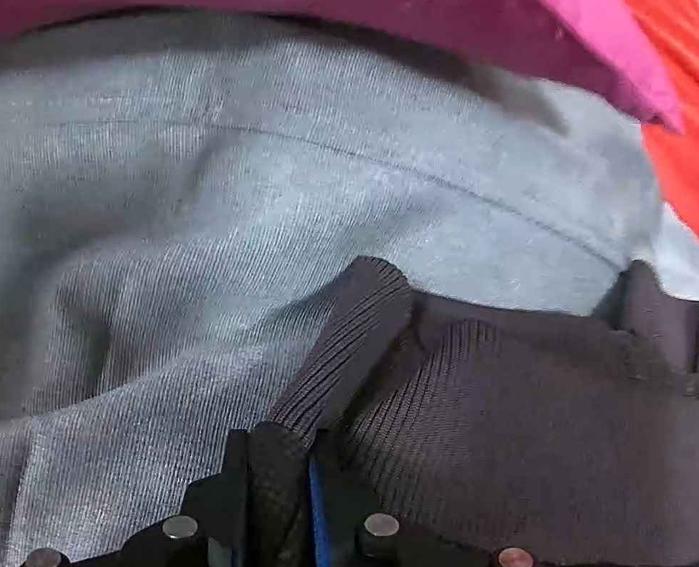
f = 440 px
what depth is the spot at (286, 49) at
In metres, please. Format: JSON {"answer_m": 0.136}
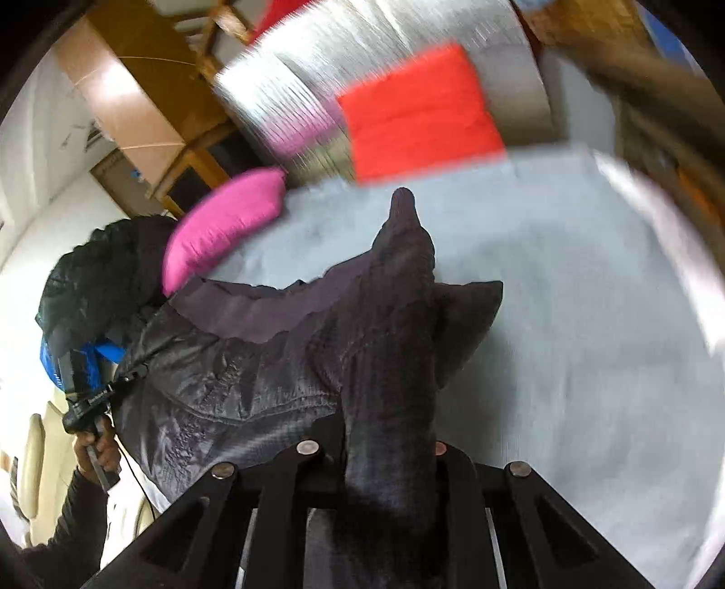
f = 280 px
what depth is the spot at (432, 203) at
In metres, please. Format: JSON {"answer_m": 0.452}
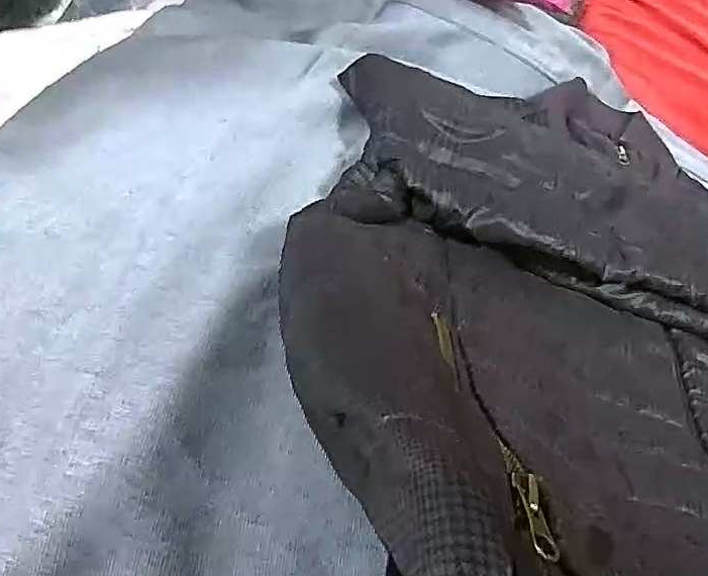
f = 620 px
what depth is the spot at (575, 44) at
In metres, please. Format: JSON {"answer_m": 0.680}
